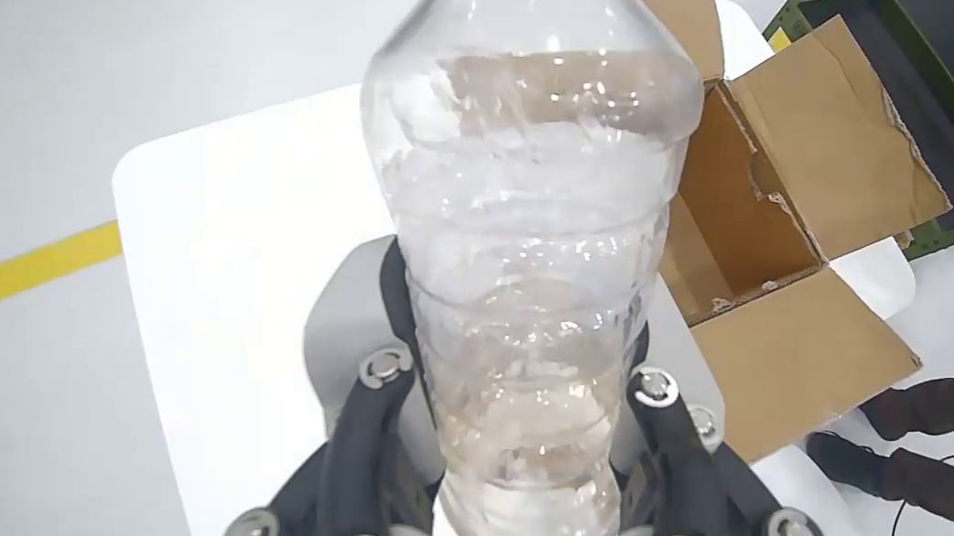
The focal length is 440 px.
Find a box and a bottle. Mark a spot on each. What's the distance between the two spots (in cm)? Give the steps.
Box: pixel (804, 166), depth ≈ 43.8 cm
Bottle: pixel (531, 109), depth ≈ 7.2 cm
Offset in the image plane ≈ 29.6 cm
Depth offset = 43.8 - 7.2 = 36.6 cm
Straight-line distance = sqrt(offset in the image plane^2 + depth offset^2) = sqrt(29.6^2 + 36.6^2) = 47.1 cm
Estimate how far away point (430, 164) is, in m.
0.078
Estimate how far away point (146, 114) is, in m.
1.166
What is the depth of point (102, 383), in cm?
96.3
